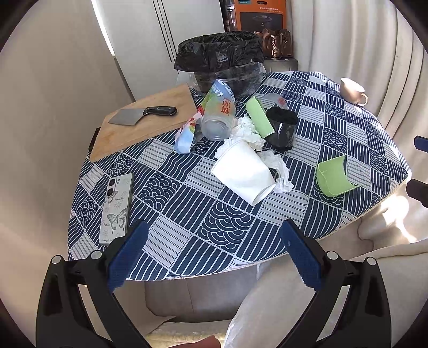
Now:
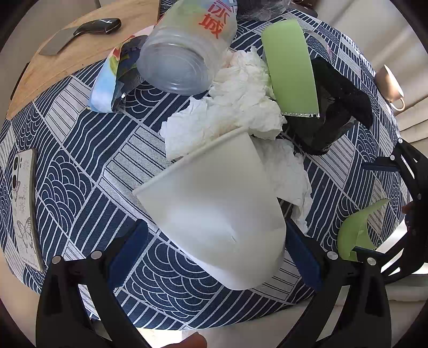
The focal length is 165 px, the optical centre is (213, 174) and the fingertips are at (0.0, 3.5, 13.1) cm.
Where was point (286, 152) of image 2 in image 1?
[269, 153]
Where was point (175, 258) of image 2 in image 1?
[226, 208]
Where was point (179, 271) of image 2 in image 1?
[229, 215]
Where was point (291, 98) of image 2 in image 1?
[263, 130]
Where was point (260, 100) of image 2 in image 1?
[251, 133]
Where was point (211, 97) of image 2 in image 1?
[232, 138]
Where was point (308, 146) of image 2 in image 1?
[279, 146]
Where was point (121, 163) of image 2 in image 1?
[196, 172]
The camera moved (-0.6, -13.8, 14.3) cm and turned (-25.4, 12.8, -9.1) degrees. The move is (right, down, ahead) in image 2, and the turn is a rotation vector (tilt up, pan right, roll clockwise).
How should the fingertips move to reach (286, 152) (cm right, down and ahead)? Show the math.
Same point in image 1: (269, 153)
Lens distortion: small
Without the rotation = (269, 153) rotated by (25.4, -12.8, 9.1) degrees = (244, 80)
Parallax in y = 80 - 152 = -72 px
Pixels from centre = 80 - 174 = -94 px
Depth = (focal length × move down - pixels from centre × move ahead) / parallax = (165 × (-13.8) - (-94) × 14.3) / (-72) = (-2277 - (-1344.2)) / (-72) = -932.8 / (-72) = 13.0 cm
Right of the camera ≈ 6.3 cm
Down from the camera ≈ -1.8 cm
Offset = (right, down, depth) - fingertips = (6.3, -1.8, 13.0) - (0.0, 3.5, 13.1) = (6.3, -5.3, -0.1) cm
Between the fingers? no
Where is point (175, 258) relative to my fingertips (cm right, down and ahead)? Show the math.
Same point in image 1: (226, 208)
Lens distortion: significant, but it mostly cancels in the depth
Without the rotation = (226, 208) rotated by (25.4, -12.8, 9.1) degrees = (189, 132)
Parallax in y = 132 - 258 = -126 px
Pixels from centre = 132 - 174 = -42 px
Depth = (focal length × move down - pixels from centre × move ahead) / parallax = (165 × (-13.8) - (-42) × 14.3) / (-126) = (-2277 - (-600.6)) / (-126) = -1676.4 / (-126) = 13.3 cm
Right of the camera ≈ -3.4 cm
Down from the camera ≈ 7.6 cm
Offset = (right, down, depth) - fingertips = (-3.4, 7.6, 13.3) - (0.0, 3.5, 13.1) = (-3.4, 4.1, 0.2) cm
Between the fingers? no
